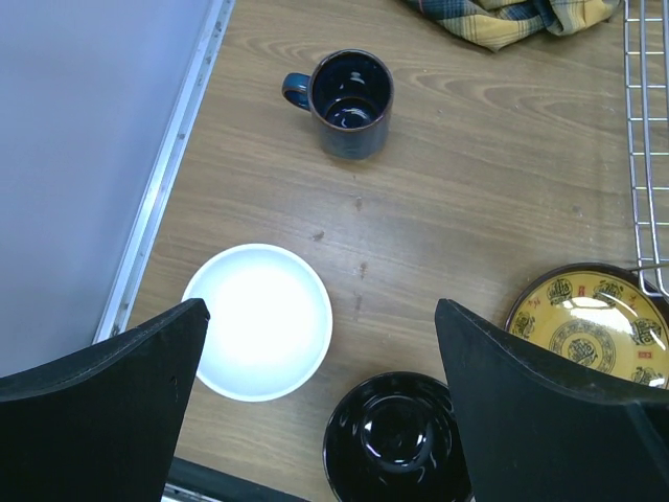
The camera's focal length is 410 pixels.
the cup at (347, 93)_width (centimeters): 6.7
